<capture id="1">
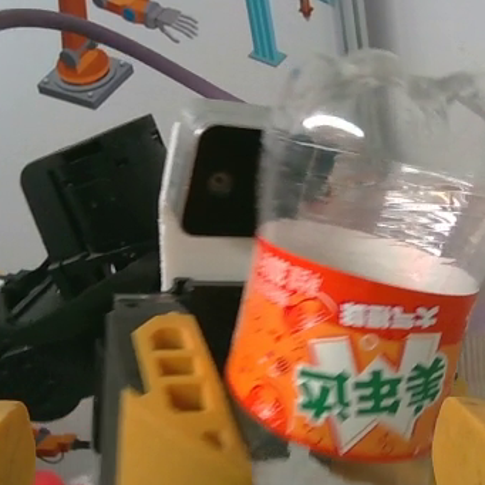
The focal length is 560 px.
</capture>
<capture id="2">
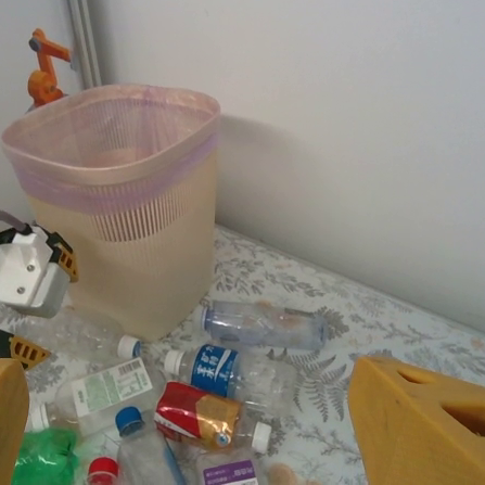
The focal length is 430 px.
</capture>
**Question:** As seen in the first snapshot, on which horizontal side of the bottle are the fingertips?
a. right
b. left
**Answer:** b

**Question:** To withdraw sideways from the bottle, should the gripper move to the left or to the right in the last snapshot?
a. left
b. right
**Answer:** b

